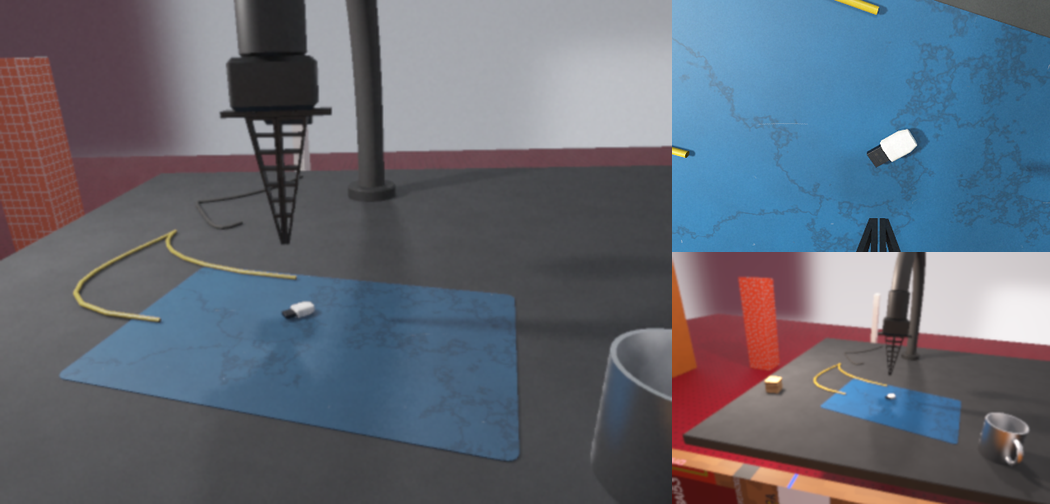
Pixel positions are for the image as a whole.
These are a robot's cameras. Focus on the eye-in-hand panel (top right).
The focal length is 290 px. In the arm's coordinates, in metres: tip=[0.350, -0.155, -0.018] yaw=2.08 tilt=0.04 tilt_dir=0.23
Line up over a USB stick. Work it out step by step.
USB stick: at (892, 148)
Spot straight below the gripper: (880, 147)
Error right in the picture ≈ 0.008 m
Error up in the picture ≈ 0.001 m
Picture right, in the arm's axes = (cos(yaw), sin(yaw)) = (cos(2.08), sin(2.08)) = (-0.487, 0.873)
Picture up, in the arm's axes = (-sin(yaw), cos(yaw)) = (-0.873, -0.487)
Move = error right × picture right + error up × picture up = 0.008 × (-0.487, 0.873) + 0.001 × (-0.873, -0.487) = (-0.005, 0.006) m
New position = tip + move = (0.350, -0.155) + (-0.005, 0.006) = (0.345, -0.149) m
Length of the move = √((-0.005)² + 0.006²) = 0.008 m
Lined up before moving (within 0.02 m)? 0.008 < 0.02, so yes
